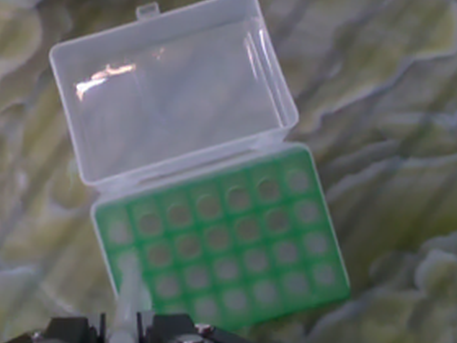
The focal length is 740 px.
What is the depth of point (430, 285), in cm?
53.2
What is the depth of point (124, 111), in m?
0.523
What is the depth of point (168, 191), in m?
0.397
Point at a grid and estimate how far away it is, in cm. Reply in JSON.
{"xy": [224, 236], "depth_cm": 39.7}
